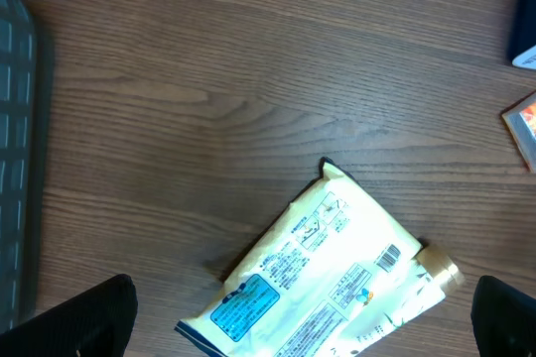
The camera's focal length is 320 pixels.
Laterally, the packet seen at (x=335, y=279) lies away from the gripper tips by 36 mm to the right.
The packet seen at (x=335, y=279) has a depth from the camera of 309 mm.
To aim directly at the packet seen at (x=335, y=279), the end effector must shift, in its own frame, down.
